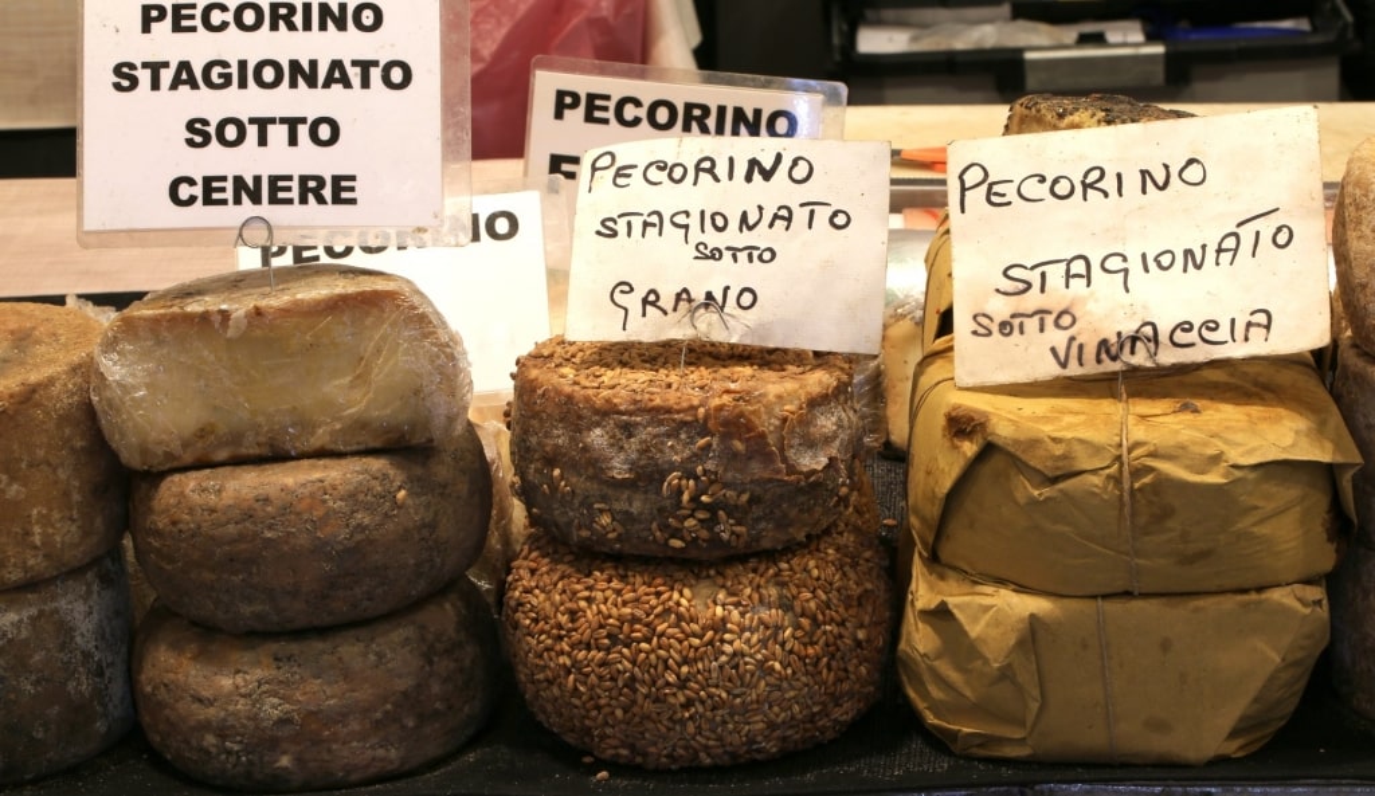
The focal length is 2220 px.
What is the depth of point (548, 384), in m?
1.009
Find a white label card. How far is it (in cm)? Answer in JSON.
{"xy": [1138, 244], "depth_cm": 102.5}
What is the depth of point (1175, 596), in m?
1.000
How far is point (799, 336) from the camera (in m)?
1.046
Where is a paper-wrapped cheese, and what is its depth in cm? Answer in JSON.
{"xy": [1131, 478], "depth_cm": 97.4}
